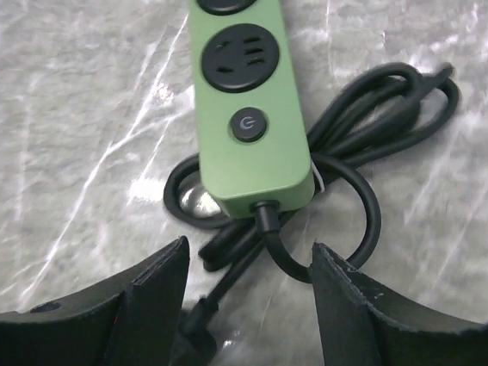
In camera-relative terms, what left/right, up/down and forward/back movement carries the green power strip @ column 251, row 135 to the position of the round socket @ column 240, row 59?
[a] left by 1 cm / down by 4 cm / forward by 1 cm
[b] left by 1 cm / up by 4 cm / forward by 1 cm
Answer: b
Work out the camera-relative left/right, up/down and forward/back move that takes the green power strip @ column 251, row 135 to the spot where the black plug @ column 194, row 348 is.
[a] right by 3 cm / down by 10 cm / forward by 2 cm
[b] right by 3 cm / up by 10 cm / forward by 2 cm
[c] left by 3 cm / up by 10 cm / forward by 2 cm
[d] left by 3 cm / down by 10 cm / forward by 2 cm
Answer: d
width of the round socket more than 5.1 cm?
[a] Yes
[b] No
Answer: b
